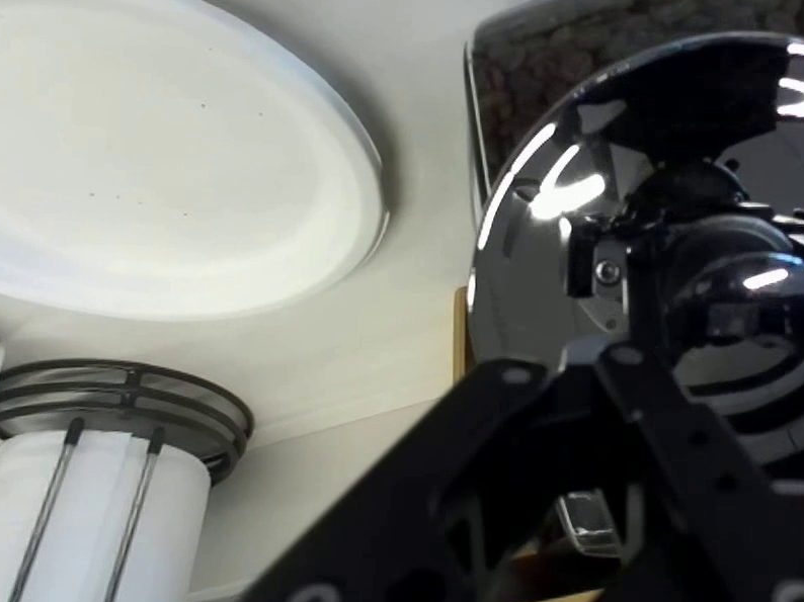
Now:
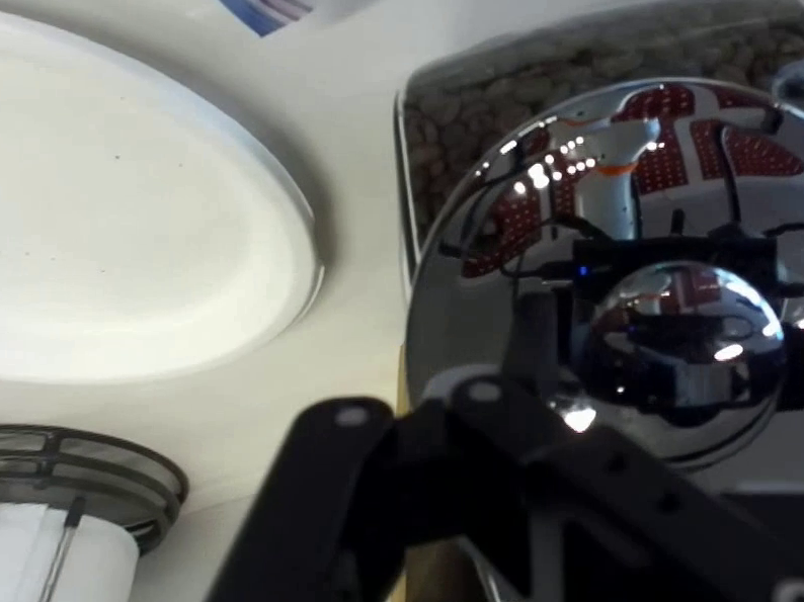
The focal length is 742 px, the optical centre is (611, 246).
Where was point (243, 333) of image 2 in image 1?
[311, 275]
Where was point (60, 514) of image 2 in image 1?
[143, 442]
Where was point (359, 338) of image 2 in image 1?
[416, 283]
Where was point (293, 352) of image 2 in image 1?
[354, 296]
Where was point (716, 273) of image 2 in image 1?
moved
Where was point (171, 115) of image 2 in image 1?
[257, 64]
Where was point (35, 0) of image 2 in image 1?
out of view
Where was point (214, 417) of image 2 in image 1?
[279, 357]
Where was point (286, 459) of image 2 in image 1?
on the gripper
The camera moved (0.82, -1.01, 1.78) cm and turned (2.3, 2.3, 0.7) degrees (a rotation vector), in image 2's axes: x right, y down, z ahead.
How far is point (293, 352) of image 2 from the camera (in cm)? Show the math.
Same point in image 1: (354, 296)
Lens distortion: small
With the camera's turn undone = (354, 296) rotated by (-2.3, -2.3, -0.7) degrees = (320, 330)
Disparity in x = 320 - 293 = 27 px
Pixels from centre = 320 - 611 = -291 px
Depth = (focal length * move right - pixels from centre * move ahead) / disparity = (742 * 0.82 - (-291) * 1.78) / 27 = (608.44 - (-517.98)) / 27 = 1126.42 / 27 = 41.7 cm
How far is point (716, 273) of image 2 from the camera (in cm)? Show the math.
Same point in image 1: it moved, so can't triangulate
Depth by eye: about 17.1 cm
